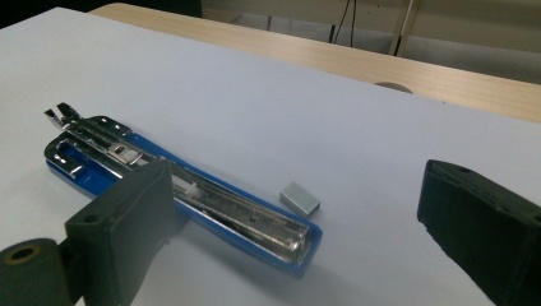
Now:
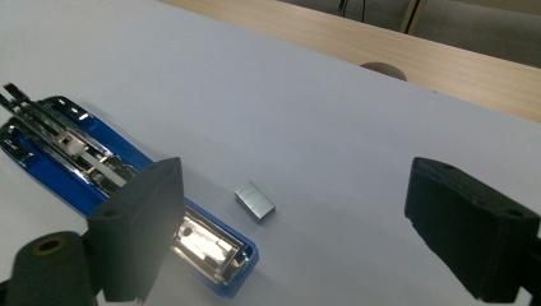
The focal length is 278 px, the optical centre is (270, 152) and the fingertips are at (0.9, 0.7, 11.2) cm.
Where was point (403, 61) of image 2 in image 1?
[405, 80]
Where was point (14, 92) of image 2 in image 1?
[65, 110]
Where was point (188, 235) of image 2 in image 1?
[253, 222]
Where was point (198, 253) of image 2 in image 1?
[266, 237]
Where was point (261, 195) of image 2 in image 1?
[306, 194]
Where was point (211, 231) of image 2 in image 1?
[276, 218]
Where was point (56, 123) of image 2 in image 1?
[106, 136]
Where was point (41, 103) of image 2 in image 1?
[90, 120]
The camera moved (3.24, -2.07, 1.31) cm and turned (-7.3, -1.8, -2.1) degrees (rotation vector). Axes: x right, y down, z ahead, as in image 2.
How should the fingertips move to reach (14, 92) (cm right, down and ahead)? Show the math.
Same point in image 1: (65, 110)
Lens distortion: small
With the camera's turn undone = (65, 110) rotated by (7.3, 1.8, 2.1) degrees = (75, 67)
Disparity in x = 75 - 14 = 61 px
Pixels from centre = 75 - 270 = -195 px
Depth = (focal length · move right - pixels from centre · move ahead) / disparity = (278 · 3.24 - (-195) · 1.31) / 61 = (900.72 - (-255.45)) / 61 = 1156.17 / 61 = 19.0 cm
Right of the camera = (x - centre x) · depth / focal length = (14 - 270) · 19.0 / 278 = -17.5 cm
Down from the camera = (y - centre y) · depth / focal length = (92 - 152) · 19.0 / 278 = -4.1 cm
Offset = (right, down, depth) - fingertips = (-17.5, -4.1, 19.0) - (0.9, 0.7, 11.2) = (-18.4, -4.8, 7.8) cm
Between the fingers? no
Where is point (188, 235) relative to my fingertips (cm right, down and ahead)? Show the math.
Same point in image 1: (253, 222)
Lens distortion: small
With the camera's turn undone = (253, 222) rotated by (7.3, 1.8, 2.1) degrees = (260, 185)
Disparity in x = 260 - 188 = 72 px
Pixels from centre = 260 - 270 = -10 px
Depth = (focal length · move right - pixels from centre · move ahead) / disparity = (278 · 3.24 - (-10) · 1.31) / 72 = (900.72 - (-13.1)) / 72 = 913.82 / 72 = 12.7 cm
Right of the camera = (x - centre x) · depth / focal length = (188 - 270) · 12.7 / 278 = -3.7 cm
Down from the camera = (y - centre y) · depth / focal length = (235 - 152) · 12.7 / 278 = 3.8 cm
Offset = (right, down, depth) - fingertips = (-3.7, 3.8, 12.7) - (0.9, 0.7, 11.2) = (-4.6, 3.1, 1.5) cm
Between the fingers? no
